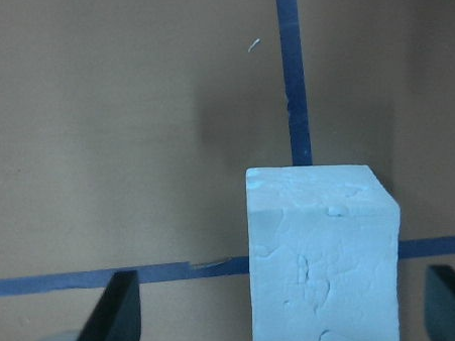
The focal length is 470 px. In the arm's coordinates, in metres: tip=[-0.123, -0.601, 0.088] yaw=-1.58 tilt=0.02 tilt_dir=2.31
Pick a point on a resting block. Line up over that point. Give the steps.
Resting block: pixel (324, 222)
Spot straight below the gripper: (276, 250)
Offset right in the image ≈ 0.018 m
Offset up in the image ≈ 0.012 m
Image right, in the arm's axes = (cos(yaw), sin(yaw)) = (cos(-1.58), sin(-1.58)) = (-0.009, -1.000)
Image up, in the arm's axes = (-sin(yaw), cos(yaw)) = (1.000, -0.009)
Move = offset right × image right + offset up × image up = 0.018 × (-0.009, -1.000) + 0.012 × (1.000, -0.009) = (0.012, -0.018) m
Goal = tip + move = (-0.123, -0.601) + (0.012, -0.018) = (-0.111, -0.619) m
Length of the move = √(0.012² + (-0.018)²) = 0.022 m
Lined up before moving (within 0.02 m)? 0.022 ≥ 0.02, so no
